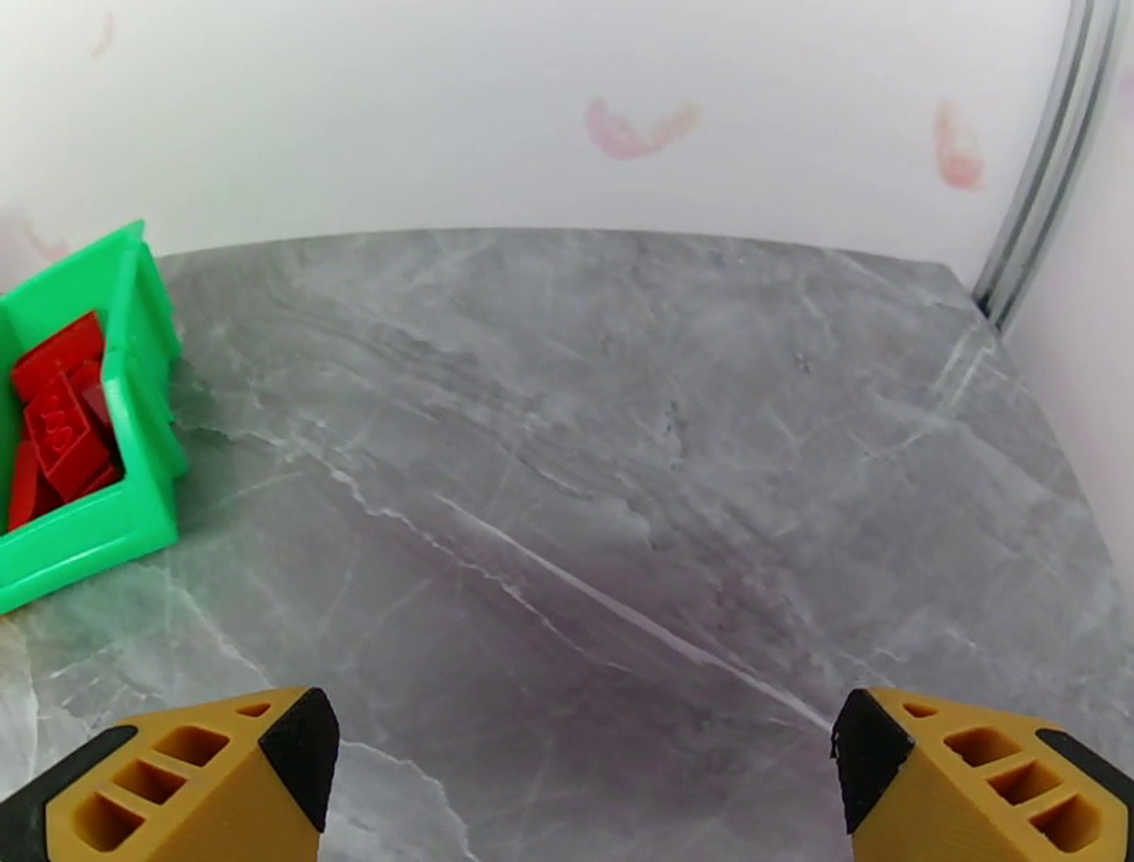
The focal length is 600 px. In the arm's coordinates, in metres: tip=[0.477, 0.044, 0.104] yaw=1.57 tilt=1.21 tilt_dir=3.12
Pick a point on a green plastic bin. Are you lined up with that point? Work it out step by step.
Green plastic bin: at (124, 522)
Going straight down, the gripper lands at: (573, 797)
Error right in the picture ≈ -0.167 m
Error up in the picture ≈ 0.064 m
Picture right, in the arm's axes = (cos(yaw), sin(yaw)) = (cos(1.57), sin(1.57)) = (0.001, 1.000)
Picture up, in the arm's axes = (-sin(yaw), cos(yaw)) = (-1.000, 0.001)
Move = error right * picture right + error up * picture up = -0.167 * (0.001, 1.000) + 0.064 * (-1.000, 0.001) = (-0.064, -0.167) m
New position = tip + move = (0.477, 0.044) + (-0.064, -0.167) = (0.413, -0.123) m
Length of the move = sqrt((-0.064)^2 + (-0.167)^2) = 0.179 m
Lined up (within 0.02 m)? 0.179 >= 0.02, so no
